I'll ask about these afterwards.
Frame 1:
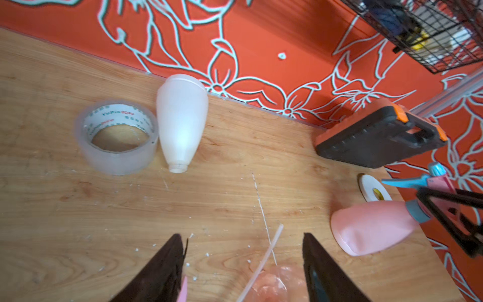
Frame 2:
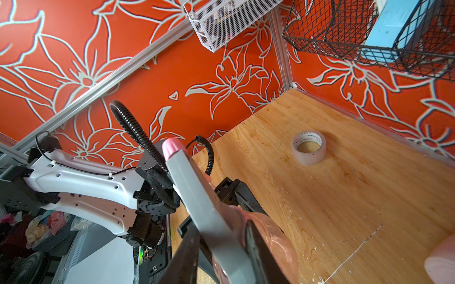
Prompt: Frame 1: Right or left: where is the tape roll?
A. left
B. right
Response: A

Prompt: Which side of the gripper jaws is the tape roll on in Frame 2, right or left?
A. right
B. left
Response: A

